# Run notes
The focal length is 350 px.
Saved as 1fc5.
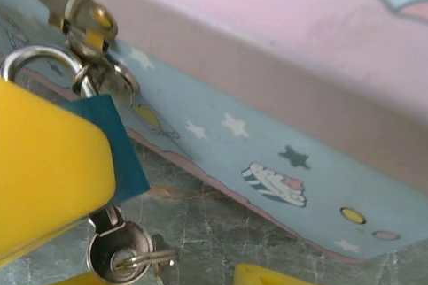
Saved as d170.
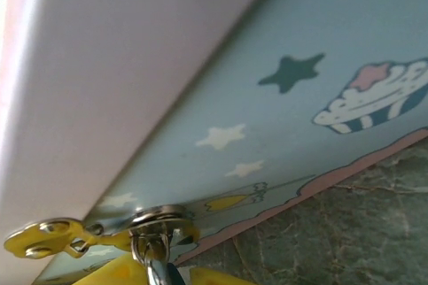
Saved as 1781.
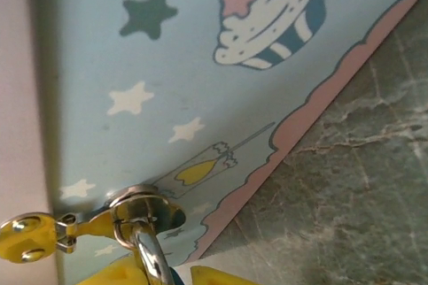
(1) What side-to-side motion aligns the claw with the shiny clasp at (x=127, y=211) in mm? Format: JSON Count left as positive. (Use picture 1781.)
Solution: {"left_mm": 11}
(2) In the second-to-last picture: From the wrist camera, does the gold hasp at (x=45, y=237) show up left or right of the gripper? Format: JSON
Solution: {"result": "left"}
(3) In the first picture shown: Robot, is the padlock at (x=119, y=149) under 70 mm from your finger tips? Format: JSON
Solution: {"result": true}
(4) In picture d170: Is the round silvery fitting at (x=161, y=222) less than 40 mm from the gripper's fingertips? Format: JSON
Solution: {"result": true}
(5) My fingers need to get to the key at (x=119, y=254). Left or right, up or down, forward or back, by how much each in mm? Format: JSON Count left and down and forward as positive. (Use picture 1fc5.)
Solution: {"left_mm": 14, "down_mm": -18, "forward_mm": -10}
